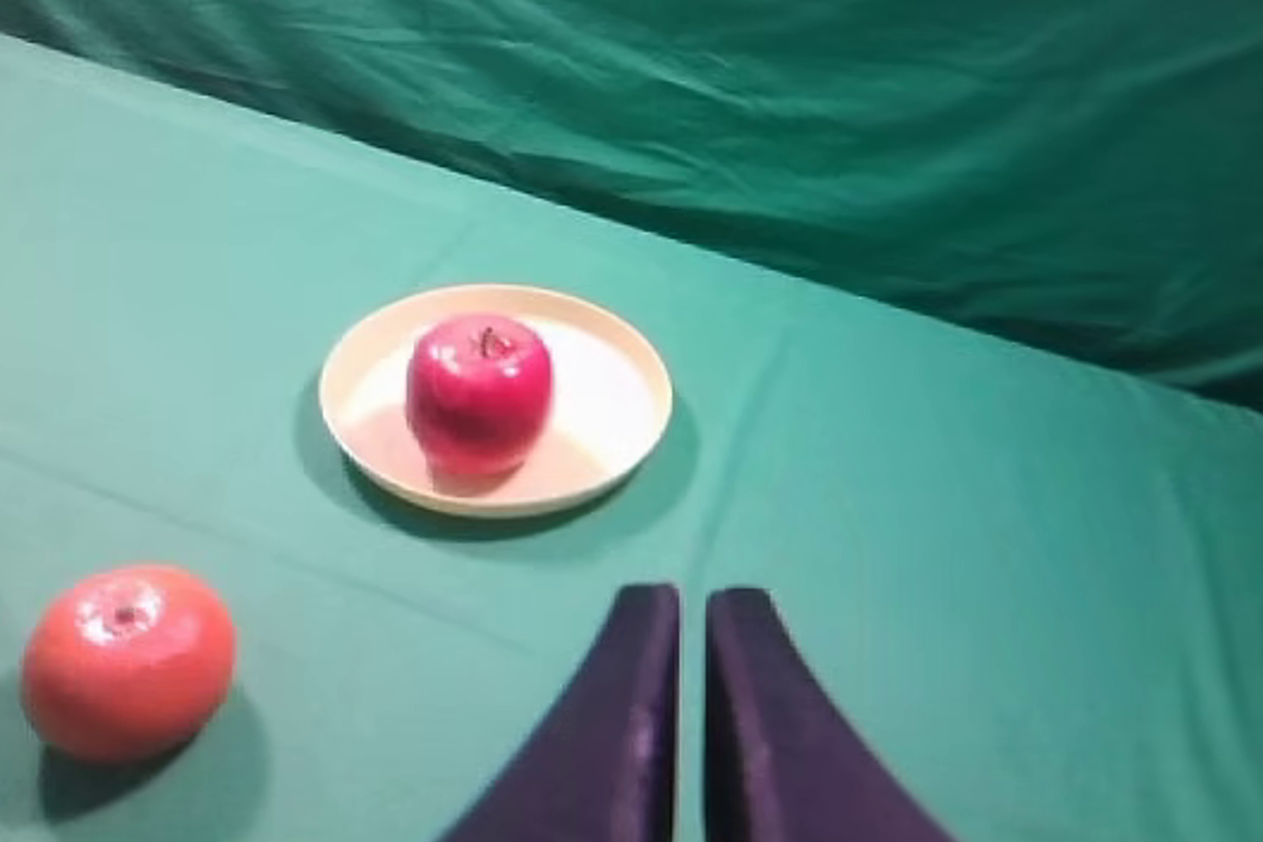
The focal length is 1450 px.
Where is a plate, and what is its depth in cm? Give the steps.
Position in the image: (615, 393)
Edge pixels: (321, 400), (670, 400)
Span in the image = 670 - 321 = 349 px
Actual span ≈ 15.1 cm
Depth = focal length × actual span / span in the image = 1450 × 15.1 / 349 = 62.7 cm
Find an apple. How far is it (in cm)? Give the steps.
Position in the image: (481, 369)
Edge pixels: (478, 314), (478, 474)
Span in the image = 474 - 314 = 160 px
Actual span ≈ 6.6 cm
Depth = focal length × actual span / span in the image = 1450 × 6.6 / 160 = 59.8 cm
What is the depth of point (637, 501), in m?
0.62
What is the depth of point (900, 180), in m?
0.72
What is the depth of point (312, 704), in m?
0.51
